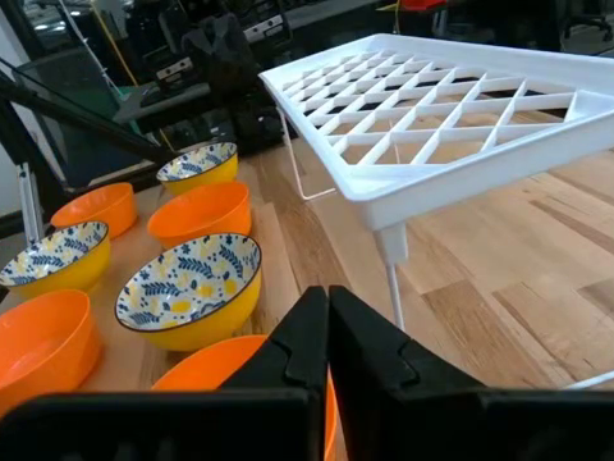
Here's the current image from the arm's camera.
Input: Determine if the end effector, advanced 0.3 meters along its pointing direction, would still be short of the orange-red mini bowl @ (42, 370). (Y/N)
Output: N.
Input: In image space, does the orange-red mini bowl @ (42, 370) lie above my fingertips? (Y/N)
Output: N.
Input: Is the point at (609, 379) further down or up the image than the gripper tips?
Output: Down.
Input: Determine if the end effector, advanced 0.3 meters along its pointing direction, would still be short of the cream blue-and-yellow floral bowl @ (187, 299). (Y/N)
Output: N.
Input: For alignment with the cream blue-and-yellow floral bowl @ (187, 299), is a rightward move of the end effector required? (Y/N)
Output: N.
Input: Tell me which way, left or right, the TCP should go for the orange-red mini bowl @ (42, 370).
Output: Left.
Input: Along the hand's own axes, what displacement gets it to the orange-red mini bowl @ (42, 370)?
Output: Left 0.197 meters, then down 0.149 meters, then forward 0.153 meters.
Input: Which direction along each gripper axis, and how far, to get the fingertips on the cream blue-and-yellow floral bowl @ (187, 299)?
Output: Left 0.109 meters, then down 0.137 meters, then forward 0.240 meters.
